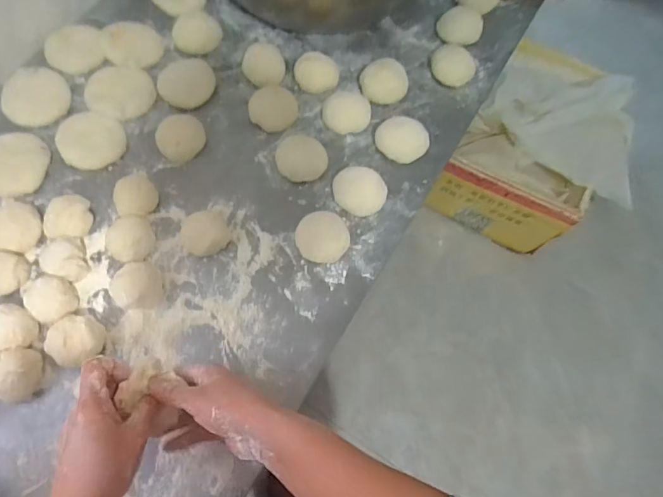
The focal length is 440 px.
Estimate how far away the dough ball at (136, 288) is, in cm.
51.1
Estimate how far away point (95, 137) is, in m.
0.598
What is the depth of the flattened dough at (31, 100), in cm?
61.8
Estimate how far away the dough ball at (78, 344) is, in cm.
48.9
